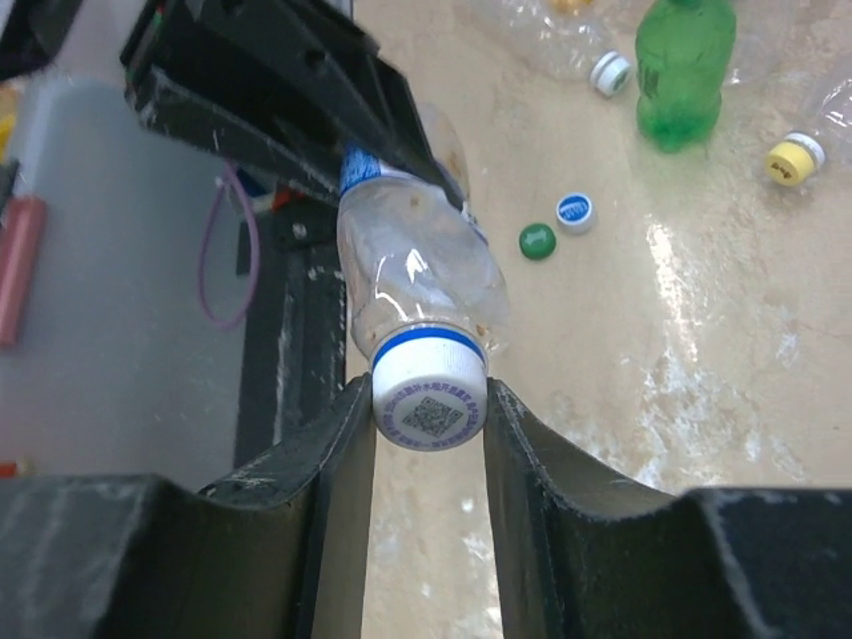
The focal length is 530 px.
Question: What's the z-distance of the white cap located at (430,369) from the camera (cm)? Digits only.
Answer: 12.4

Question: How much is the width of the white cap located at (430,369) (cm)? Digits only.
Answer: 2.8

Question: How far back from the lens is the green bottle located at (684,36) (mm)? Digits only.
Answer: 323

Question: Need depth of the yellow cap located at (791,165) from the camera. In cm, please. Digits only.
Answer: 35.1

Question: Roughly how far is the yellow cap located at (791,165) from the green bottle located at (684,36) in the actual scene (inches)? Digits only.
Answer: 4.5

